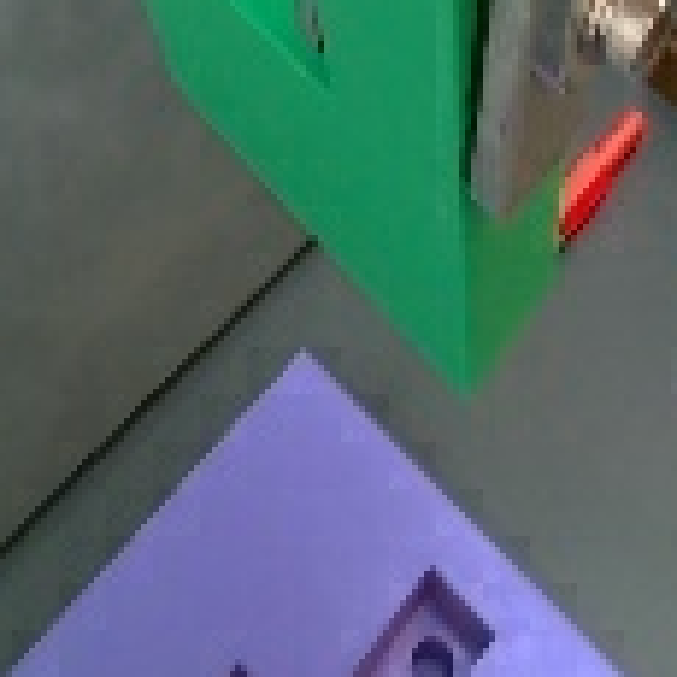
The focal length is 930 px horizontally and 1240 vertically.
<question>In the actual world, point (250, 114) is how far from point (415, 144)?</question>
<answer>6.1 cm</answer>
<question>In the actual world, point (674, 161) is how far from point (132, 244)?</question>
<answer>33.3 cm</answer>
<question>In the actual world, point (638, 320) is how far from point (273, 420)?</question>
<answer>22.0 cm</answer>
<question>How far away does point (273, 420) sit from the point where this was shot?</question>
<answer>41.9 cm</answer>
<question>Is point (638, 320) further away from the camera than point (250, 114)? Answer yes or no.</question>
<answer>yes</answer>
